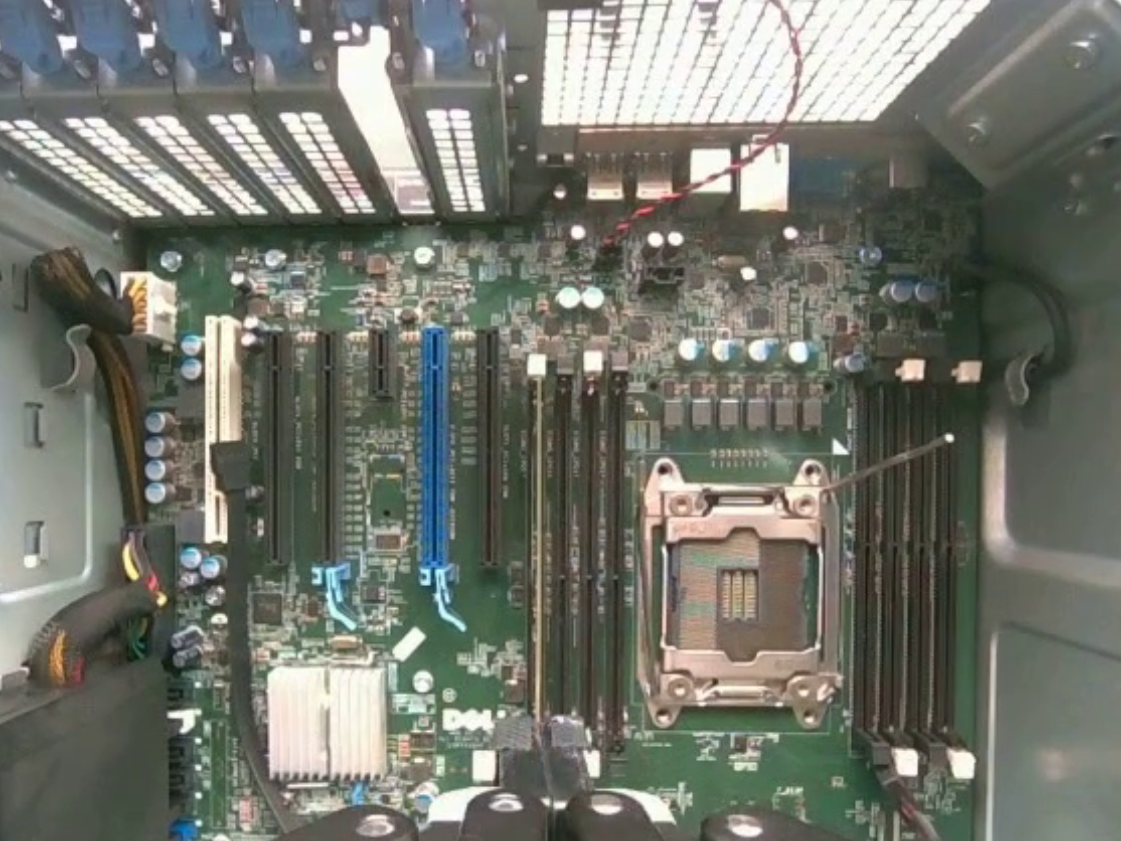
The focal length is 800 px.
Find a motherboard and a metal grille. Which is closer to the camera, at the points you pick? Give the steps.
Motherboard: at (560, 453), depth ~ 30.4 cm
Metal grille: at (657, 59), depth ~ 22.3 cm
Comparison: 22.3 < 30.4
Closer to the camera: metal grille
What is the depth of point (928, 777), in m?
0.301
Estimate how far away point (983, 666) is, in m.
0.297
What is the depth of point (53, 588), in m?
0.266
